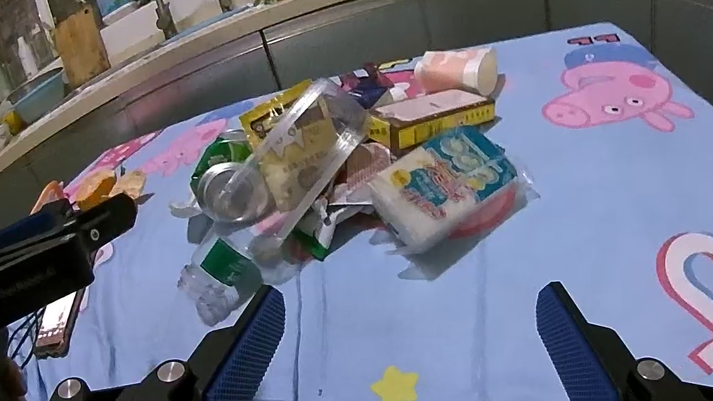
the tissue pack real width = 2.7 in.
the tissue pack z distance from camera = 10.7 in.
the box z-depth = 13.5 in.
